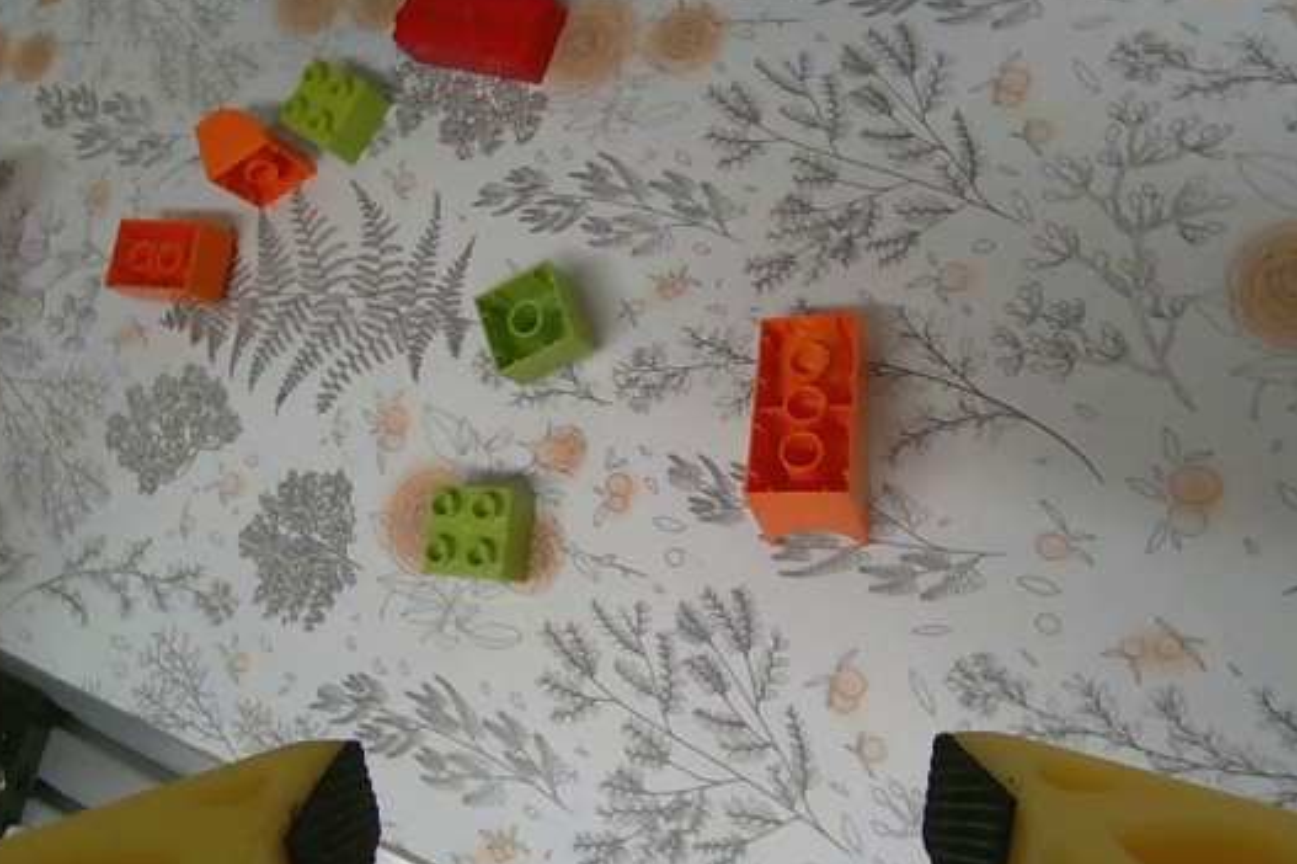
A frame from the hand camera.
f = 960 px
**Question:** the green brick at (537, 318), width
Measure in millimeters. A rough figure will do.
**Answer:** 35 mm

